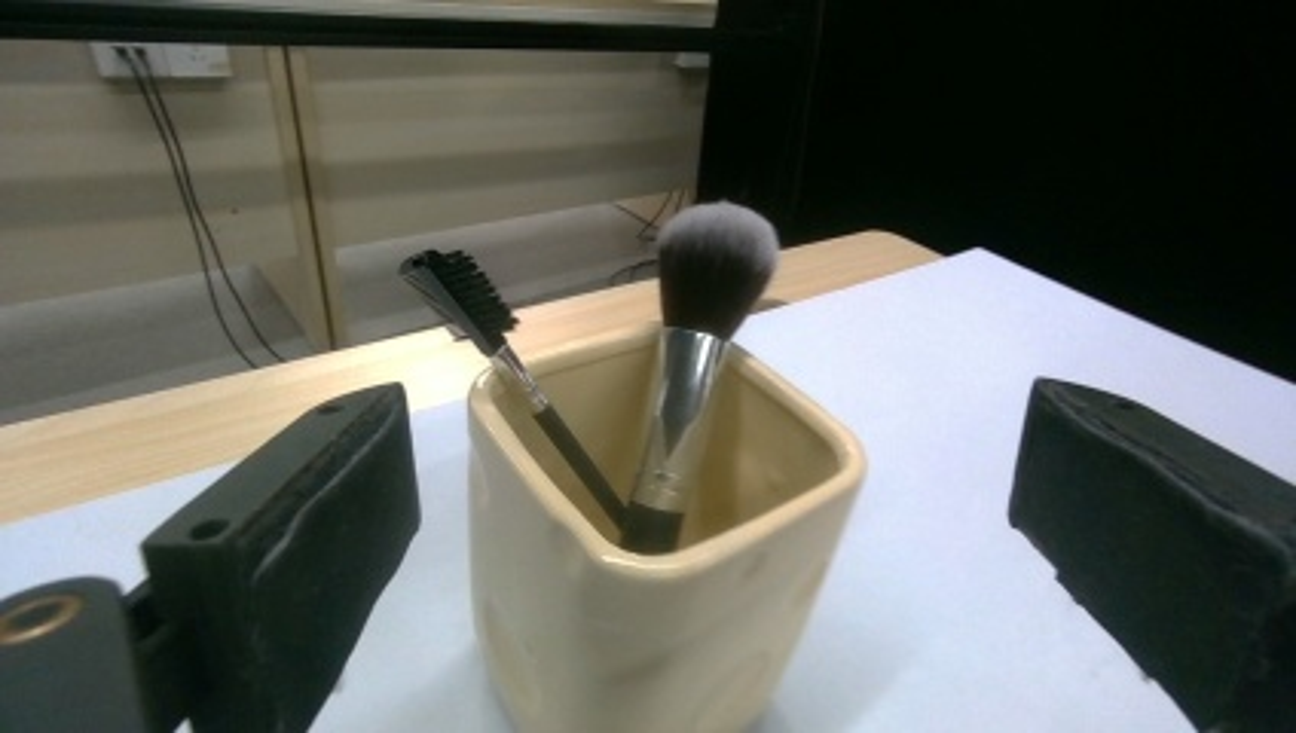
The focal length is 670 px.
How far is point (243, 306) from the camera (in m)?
1.32
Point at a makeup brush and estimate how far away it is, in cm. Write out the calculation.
Pixel: (716, 255)
Opposite edges: (686, 505), (723, 202)
Span in the image = sqrt((723 - 686)^2 + (505 - 202)^2) = 305 px
Real span: about 8.6 cm
Distance from the camera = focal length * real span / span in the image = 670 * 8.6 / 305 = 18.9 cm
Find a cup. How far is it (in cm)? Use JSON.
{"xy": [640, 642], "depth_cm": 13.6}
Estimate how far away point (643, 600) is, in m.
0.13
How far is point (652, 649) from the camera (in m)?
0.14
